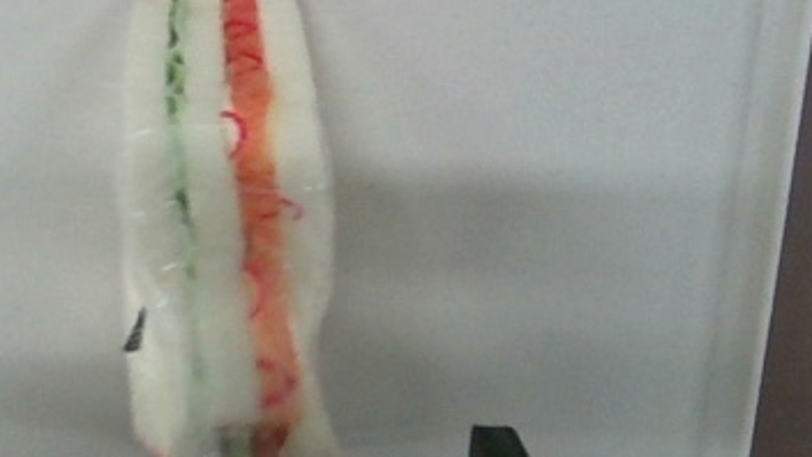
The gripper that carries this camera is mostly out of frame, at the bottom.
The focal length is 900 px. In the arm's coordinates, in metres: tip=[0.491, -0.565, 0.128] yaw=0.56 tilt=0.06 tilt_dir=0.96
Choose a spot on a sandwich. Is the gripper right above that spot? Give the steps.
Sandwich: at (227, 236)
Going straight down, the gripper lands at: (217, 323)
Gap right in the picture ≈ 0.003 m
Gap up in the picture ≈ 0.020 m
Picture right, in the arm's axes = (cos(yaw), sin(yaw)) = (cos(0.56), sin(0.56)) = (0.847, 0.531)
Picture up, in the arm's axes = (-sin(yaw), cos(yaw)) = (-0.531, 0.847)
Move = gap right · picture right + gap up · picture up = 0.003 · (0.847, 0.531) + 0.020 · (-0.531, 0.847) = (-0.008, 0.019) m
Target = tip + move = (0.491, -0.565) + (-0.008, 0.019) = (0.483, -0.546) m
Distance to move = √((-0.008)² + 0.019²) = 0.021 m
Lined up (within 0.02 m)? 0.021 ≥ 0.02, so no
